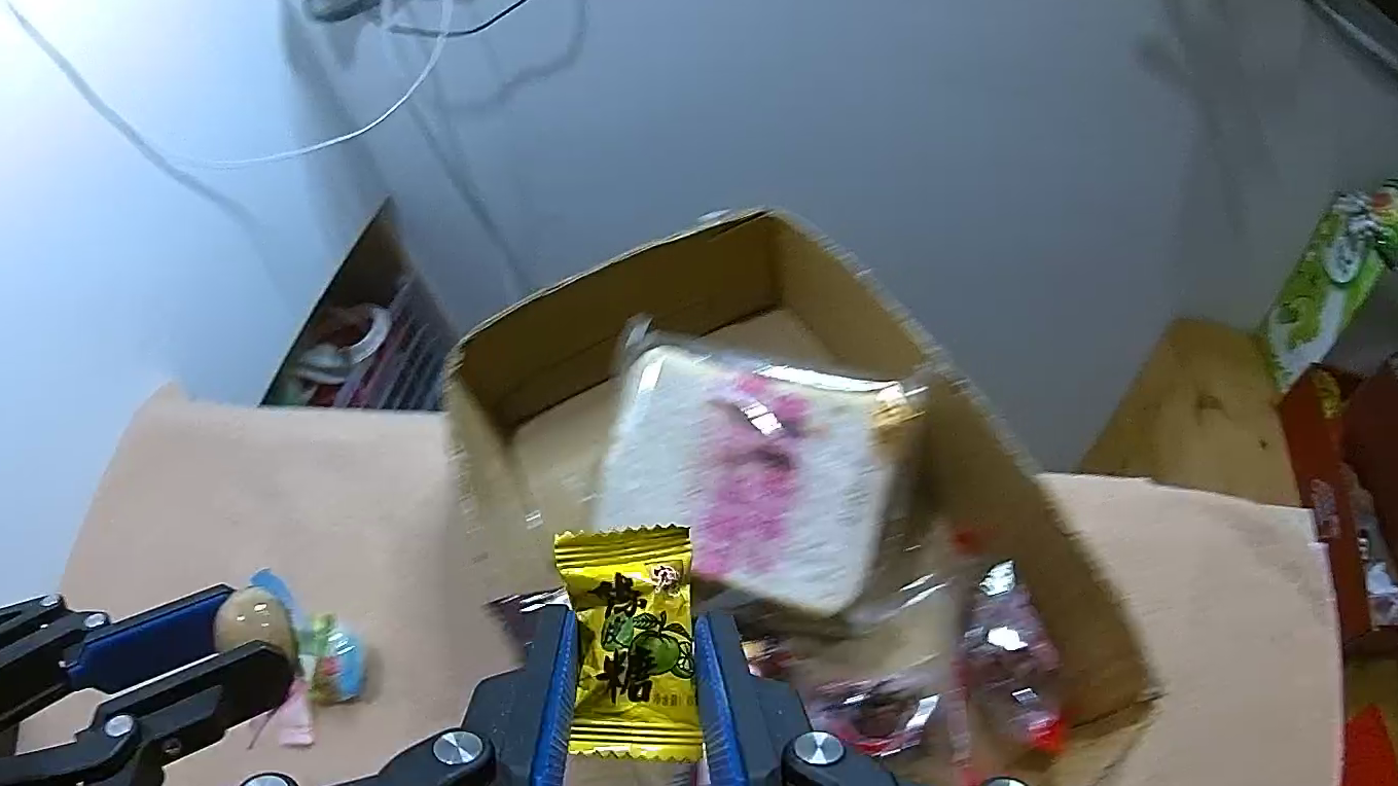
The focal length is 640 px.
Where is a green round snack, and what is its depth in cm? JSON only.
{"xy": [337, 656], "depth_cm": 24.7}
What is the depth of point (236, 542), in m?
0.315
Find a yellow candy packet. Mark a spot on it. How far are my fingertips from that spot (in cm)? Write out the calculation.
Where the fingertips would meet: at (633, 641), depth ≈ 12.9 cm
Yellow candy packet: at (631, 641), depth ≈ 11.8 cm
Ahead = object depth - fingertip depth = 11.8 - 12.9 = -1.1 cm
Right of the fingertips ≈ -0.1 cm
Down from the fingertips ≈ -0.3 cm
Straight-line distance = √(ahead² + right² + down²) = √((-1.1)² + (-0.1)² + (-0.3)²) = 1.1 cm
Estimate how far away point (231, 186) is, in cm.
47.7
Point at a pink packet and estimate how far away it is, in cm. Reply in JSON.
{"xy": [296, 723], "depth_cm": 25.3}
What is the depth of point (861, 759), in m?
0.076
